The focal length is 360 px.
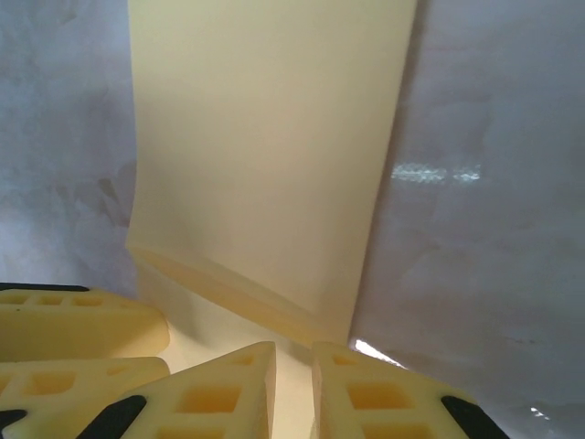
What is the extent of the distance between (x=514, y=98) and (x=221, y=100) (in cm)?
7.9

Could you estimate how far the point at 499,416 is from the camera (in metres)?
0.085

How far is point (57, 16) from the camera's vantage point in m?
0.147

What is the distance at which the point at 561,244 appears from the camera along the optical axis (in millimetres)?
74

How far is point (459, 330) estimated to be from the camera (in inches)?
3.42

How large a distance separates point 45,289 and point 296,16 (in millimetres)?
125

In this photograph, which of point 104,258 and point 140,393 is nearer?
point 140,393

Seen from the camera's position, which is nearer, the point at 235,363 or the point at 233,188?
the point at 235,363

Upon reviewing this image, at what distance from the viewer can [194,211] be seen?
4.95 inches

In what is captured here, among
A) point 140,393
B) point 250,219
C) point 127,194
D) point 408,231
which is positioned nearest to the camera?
point 140,393

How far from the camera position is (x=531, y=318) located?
7.9cm

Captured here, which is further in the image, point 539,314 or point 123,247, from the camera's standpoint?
point 123,247

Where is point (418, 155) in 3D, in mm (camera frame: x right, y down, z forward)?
(30, -16, 85)

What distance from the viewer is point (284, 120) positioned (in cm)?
10.1

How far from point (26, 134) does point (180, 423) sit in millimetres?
181

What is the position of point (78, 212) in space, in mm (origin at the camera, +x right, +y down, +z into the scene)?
(-99, -5, 165)

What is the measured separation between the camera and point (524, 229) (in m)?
0.076

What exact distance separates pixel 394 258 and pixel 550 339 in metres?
0.037

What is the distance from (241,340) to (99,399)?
2.08 inches

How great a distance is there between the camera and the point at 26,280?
0.672ft

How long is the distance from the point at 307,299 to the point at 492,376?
5.1 cm

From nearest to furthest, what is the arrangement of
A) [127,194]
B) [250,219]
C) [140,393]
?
[140,393]
[250,219]
[127,194]

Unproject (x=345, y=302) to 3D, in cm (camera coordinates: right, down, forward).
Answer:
(1.5, 2.2, 10.1)
